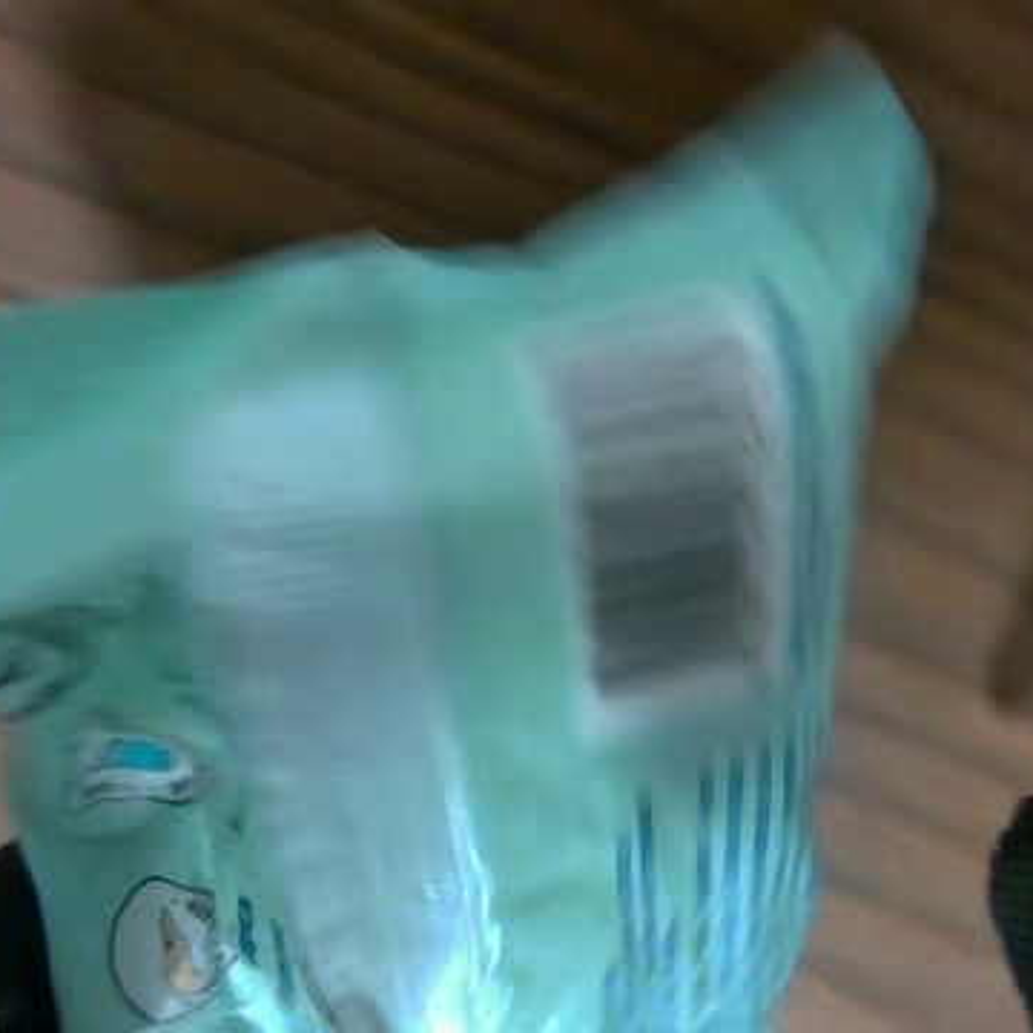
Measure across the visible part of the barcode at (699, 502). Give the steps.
True size ≈ 2.0 cm
Endpoints: (571, 524), (778, 489)
Size in pixels = √((778 - 571)² + (524 - 489)²) = 210 px
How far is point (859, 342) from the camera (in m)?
0.09
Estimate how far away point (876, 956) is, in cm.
12.4
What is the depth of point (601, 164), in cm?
8.0
